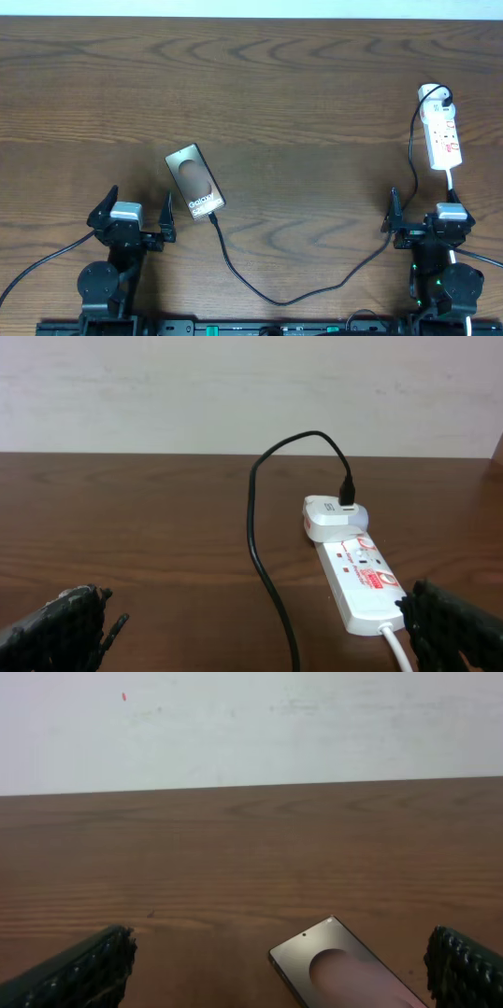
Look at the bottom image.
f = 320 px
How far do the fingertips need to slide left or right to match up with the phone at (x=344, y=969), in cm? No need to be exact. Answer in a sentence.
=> The horizontal offset in the image from the tool tip to the phone at (x=344, y=969) is 5 centimetres right.
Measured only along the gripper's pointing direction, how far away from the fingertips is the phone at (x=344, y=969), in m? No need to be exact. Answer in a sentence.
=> The forward offset of the phone at (x=344, y=969) from the gripper's fingertips along the approach axis is 0.11 metres.
